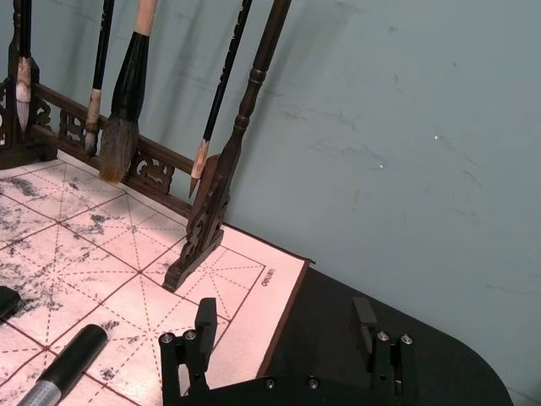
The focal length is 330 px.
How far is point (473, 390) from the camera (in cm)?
33.0
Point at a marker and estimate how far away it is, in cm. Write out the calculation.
Location: (72, 359)
Edge pixels: (53, 361), (77, 382)
Apparent size = √((77 - 53)² + (382 - 361)²) = 32 px
Real size ≈ 2.1 cm
Distance from the camera = focal length × real size / apparent size = 330 × 2.1 / 32 = 21.7 cm
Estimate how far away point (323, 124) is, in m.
0.382
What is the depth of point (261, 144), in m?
0.409
